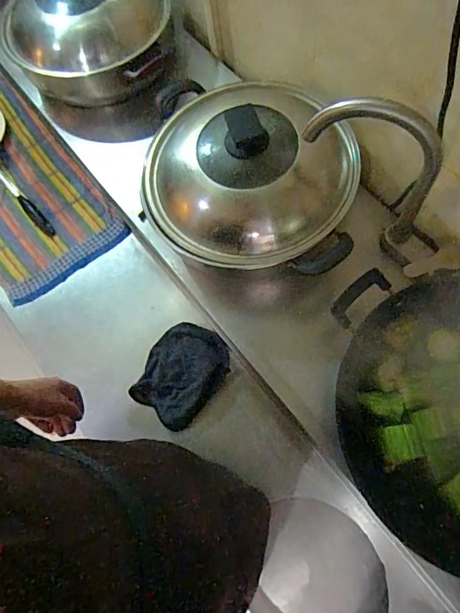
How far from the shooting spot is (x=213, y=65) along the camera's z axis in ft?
2.808

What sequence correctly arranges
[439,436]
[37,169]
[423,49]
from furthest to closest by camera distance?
1. [37,169]
2. [439,436]
3. [423,49]

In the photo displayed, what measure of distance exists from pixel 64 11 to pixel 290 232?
60.2 cm

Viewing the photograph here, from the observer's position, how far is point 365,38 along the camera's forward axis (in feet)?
1.870

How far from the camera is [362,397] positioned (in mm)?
628

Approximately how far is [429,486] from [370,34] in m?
0.622

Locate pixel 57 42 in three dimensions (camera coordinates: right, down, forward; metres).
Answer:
(-0.305, -0.473, 0.775)

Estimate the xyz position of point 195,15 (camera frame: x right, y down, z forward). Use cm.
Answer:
(-6.9, -60.1, 86.8)

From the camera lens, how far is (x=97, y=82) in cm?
81.7

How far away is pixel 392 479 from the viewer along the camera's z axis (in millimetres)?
604

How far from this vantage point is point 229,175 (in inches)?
24.48

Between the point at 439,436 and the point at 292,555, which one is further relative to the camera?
the point at 292,555

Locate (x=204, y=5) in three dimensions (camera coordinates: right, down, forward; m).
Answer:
(-0.048, -0.599, 0.834)

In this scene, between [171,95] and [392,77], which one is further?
[171,95]

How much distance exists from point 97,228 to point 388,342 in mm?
640

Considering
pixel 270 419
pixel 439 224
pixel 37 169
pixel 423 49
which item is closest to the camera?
pixel 423 49

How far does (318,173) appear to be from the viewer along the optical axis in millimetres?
639

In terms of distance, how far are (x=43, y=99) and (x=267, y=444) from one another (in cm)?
79.0

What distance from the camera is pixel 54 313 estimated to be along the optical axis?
0.890 metres

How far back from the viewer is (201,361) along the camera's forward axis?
2.630 feet

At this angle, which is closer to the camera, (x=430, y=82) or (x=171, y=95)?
(x=430, y=82)

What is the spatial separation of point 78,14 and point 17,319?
0.576 m

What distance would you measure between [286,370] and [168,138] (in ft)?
1.384
